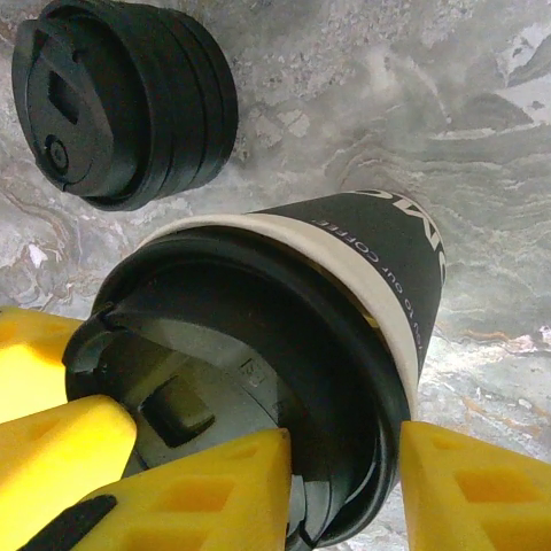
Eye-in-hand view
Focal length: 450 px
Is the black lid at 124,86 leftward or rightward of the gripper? Going by the photo, left.
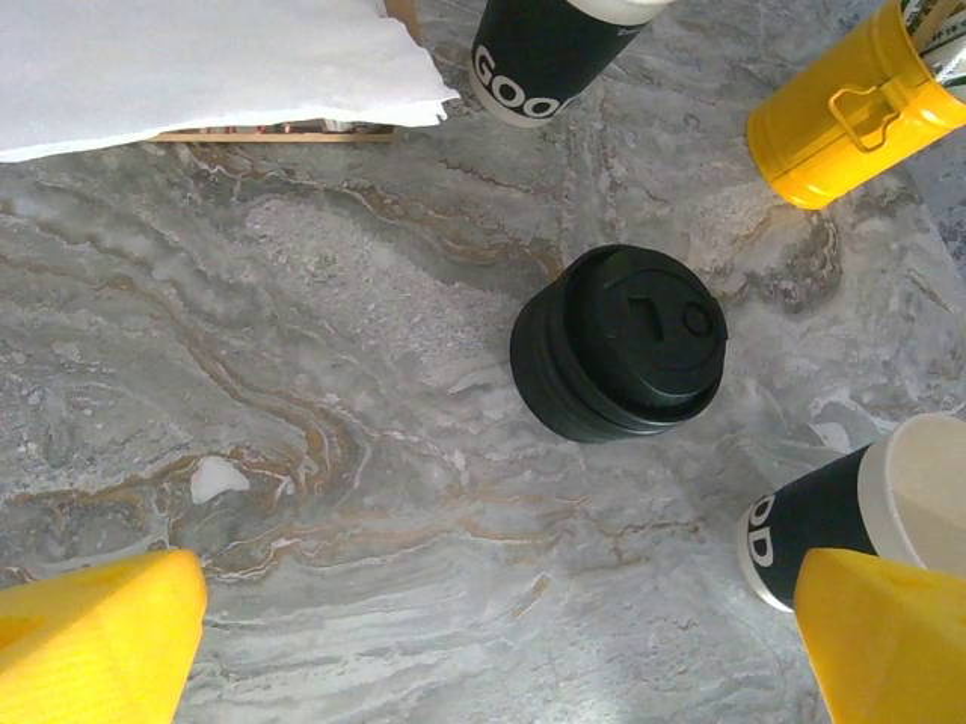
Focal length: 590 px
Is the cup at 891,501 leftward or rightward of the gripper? Going by the photo, right.
